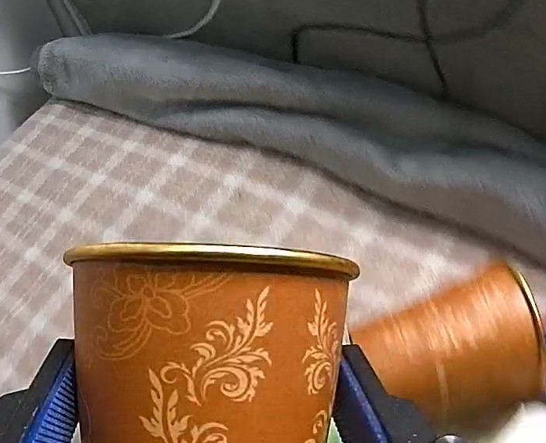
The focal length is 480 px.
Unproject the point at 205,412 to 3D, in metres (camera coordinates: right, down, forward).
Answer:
(-0.011, 0.033, 0.078)

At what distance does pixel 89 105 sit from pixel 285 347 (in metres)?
0.377

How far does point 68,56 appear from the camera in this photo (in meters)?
0.366

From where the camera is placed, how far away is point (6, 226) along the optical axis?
33.1cm

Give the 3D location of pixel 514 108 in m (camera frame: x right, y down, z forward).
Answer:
(0.146, -0.067, 0.259)

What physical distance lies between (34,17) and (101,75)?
0.499ft

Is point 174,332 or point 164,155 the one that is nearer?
point 174,332

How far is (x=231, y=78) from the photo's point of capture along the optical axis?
0.325 metres

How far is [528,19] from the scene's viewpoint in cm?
21.2

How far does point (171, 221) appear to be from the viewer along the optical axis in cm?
31.5

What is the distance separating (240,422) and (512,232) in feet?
0.783

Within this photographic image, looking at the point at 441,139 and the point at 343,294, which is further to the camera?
the point at 441,139

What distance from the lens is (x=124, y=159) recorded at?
35.5 centimetres

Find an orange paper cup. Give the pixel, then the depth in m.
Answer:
(211, 432), 0.078 m

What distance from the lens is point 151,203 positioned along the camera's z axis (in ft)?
1.070

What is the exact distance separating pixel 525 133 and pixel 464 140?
4.1 cm

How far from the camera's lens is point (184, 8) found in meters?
0.341

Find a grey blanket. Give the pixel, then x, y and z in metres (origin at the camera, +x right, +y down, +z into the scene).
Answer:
(354,134), at (0.053, -0.055, 0.300)

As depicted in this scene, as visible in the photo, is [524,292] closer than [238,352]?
No
